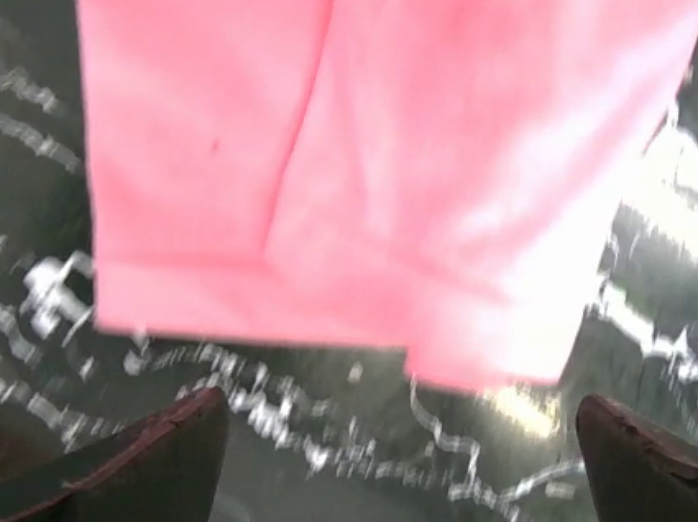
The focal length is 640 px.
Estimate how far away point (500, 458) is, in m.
0.232
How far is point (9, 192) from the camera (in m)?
0.194
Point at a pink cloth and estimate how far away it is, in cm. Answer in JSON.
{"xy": [367, 135], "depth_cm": 17.4}
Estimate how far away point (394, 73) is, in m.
0.168
